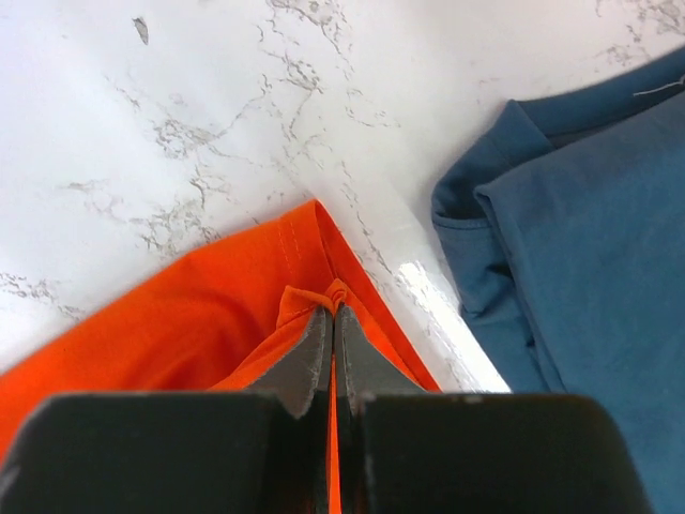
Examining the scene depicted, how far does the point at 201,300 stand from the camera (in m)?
0.197

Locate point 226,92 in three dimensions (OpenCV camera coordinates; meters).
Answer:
(-0.054, -0.078, 0.197)

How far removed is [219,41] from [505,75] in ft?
0.444

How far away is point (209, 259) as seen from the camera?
196mm

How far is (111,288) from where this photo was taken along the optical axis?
0.205 meters

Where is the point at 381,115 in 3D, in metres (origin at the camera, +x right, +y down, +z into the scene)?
(0.019, -0.067, 0.197)

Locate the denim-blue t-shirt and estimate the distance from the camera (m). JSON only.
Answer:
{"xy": [578, 214], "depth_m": 0.160}

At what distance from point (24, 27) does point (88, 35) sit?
1.19 inches

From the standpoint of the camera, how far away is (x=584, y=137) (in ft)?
0.623

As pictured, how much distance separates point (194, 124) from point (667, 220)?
210 millimetres

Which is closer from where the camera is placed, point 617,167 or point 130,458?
point 130,458

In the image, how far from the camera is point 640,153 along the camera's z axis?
0.529ft

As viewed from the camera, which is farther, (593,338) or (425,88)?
(425,88)

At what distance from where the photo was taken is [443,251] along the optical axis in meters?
0.189

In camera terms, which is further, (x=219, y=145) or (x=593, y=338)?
(x=219, y=145)

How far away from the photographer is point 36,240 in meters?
0.204

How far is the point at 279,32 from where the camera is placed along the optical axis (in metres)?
0.195

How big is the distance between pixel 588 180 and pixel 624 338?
0.070 m
